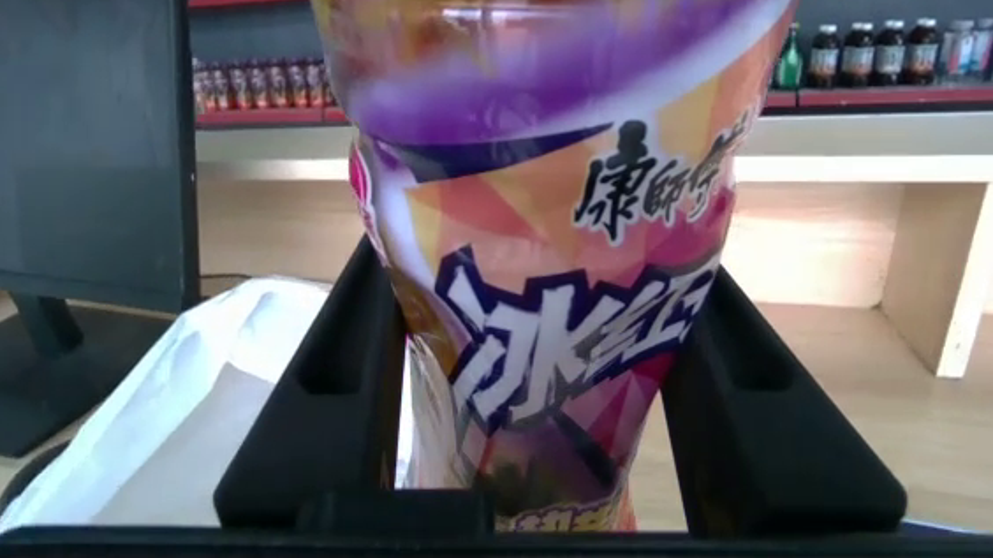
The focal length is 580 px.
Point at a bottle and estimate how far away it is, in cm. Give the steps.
Location: (891, 39)
Opposite edges: (886, 84), (892, 19)
Span in the image = √((892 - 886)² + (84 - 19)²) = 65 px
True span ≈ 17.0 cm
Depth = focal length · true span / span in the image = 580 · 17.0 / 65 = 151.7 cm
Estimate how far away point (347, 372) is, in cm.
8.7
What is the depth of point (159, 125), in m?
0.346
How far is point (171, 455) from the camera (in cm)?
30.0
